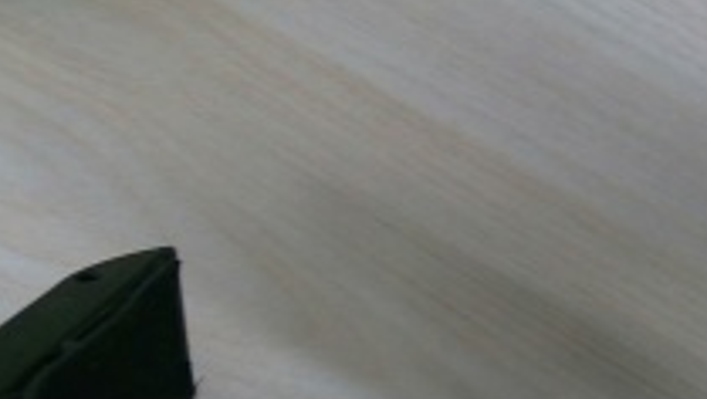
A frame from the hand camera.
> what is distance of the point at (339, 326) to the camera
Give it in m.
0.143 metres
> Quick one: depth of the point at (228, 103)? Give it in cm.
14.8 centimetres
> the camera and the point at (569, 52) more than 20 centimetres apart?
no
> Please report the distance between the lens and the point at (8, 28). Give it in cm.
15.7 centimetres
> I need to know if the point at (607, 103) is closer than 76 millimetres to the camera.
no
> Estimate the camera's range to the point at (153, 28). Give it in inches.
6.0 inches
